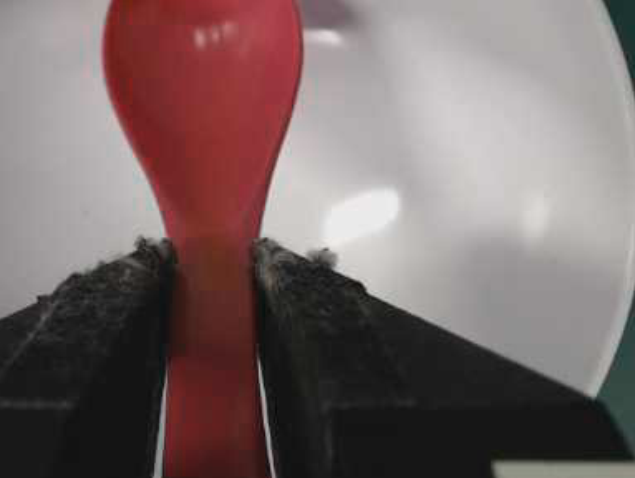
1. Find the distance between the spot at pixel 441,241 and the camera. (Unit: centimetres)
23.7 centimetres.
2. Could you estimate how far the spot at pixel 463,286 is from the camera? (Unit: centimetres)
23.0 centimetres.
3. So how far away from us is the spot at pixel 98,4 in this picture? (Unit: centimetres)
23.3 centimetres.
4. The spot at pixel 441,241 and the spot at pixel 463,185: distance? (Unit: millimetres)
13 millimetres.
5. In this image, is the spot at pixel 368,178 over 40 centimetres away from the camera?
No.
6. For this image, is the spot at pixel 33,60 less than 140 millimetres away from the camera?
No.
